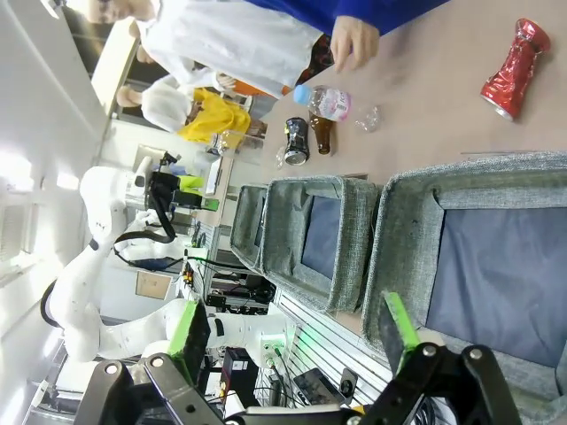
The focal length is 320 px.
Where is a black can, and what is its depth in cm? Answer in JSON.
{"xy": [296, 126], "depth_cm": 83.8}
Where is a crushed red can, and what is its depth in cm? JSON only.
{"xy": [505, 88], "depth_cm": 28.2}
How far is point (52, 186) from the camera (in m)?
3.213
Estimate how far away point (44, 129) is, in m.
2.661
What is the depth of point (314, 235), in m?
0.707
